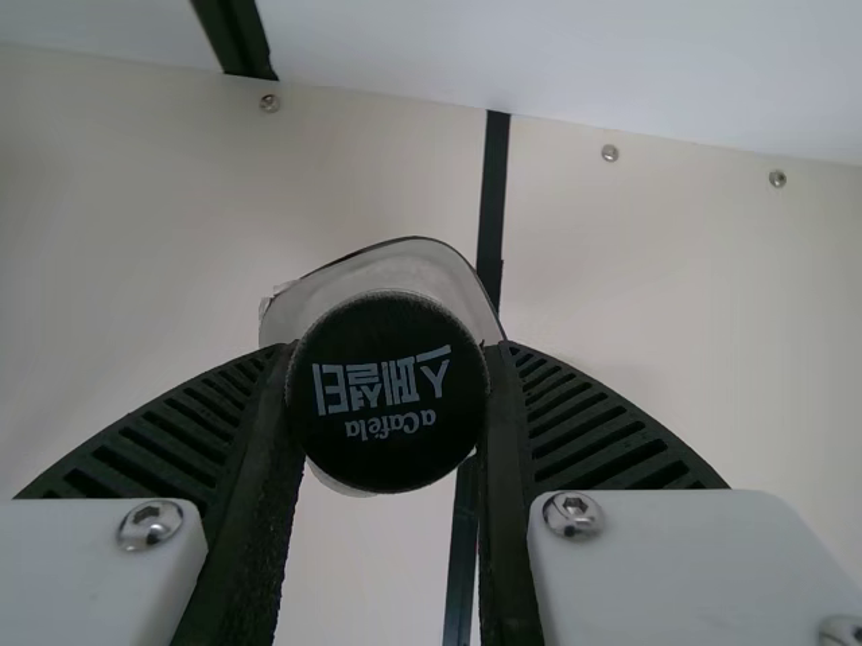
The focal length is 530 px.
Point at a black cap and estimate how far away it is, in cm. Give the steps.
Pixel: (387, 376)
Endpoints: (304, 448), (472, 336)
Span in the image = sqrt((472 - 304)^2 + (448 - 336)^2) = 202 px
Actual span ≈ 3.7 cm
Depth = focal length * actual span / span in the image = 530 * 3.7 / 202 = 9.7 cm
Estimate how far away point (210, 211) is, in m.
0.369
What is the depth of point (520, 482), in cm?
7.6
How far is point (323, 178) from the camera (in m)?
0.381
